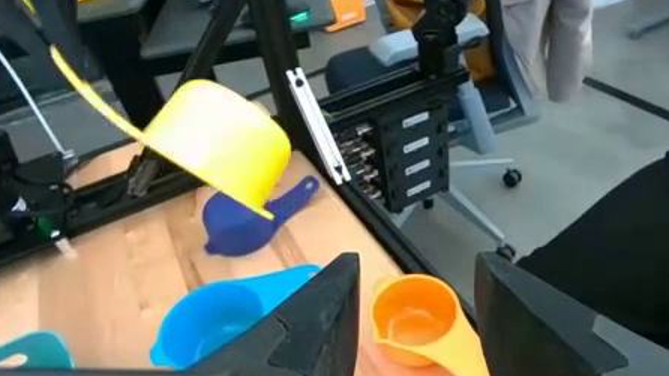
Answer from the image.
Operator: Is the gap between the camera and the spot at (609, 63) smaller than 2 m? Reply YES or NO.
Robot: NO
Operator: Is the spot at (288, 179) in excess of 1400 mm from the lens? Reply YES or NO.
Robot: NO
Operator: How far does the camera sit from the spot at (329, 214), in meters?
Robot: From where the picture was taken, the spot at (329, 214) is about 0.556 m away.
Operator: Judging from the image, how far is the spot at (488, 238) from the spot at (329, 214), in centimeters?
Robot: The actual distance between the spot at (488, 238) and the spot at (329, 214) is close to 118.0 cm.
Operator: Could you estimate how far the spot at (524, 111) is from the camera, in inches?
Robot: The spot at (524, 111) sits 50.2 in from the camera.
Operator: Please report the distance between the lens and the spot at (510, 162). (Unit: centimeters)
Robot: From the viewpoint of this photo, the spot at (510, 162) is 179.8 cm away.
